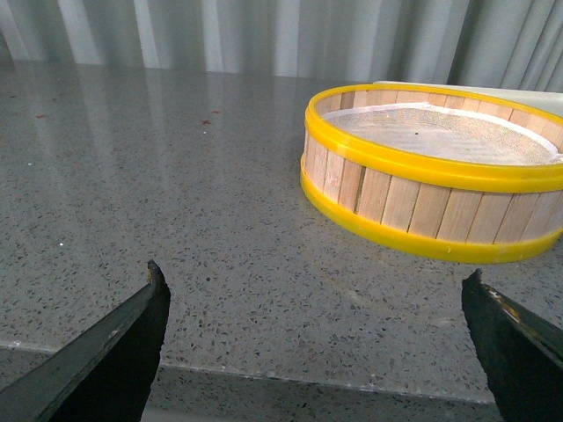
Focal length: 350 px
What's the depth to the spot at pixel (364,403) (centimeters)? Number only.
15.5

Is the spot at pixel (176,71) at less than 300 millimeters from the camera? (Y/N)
N

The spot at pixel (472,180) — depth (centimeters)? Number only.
19.9

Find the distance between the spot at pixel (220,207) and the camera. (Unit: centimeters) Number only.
27.6

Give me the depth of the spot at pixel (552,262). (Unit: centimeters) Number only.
23.4

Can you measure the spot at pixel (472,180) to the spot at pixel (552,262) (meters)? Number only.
0.096

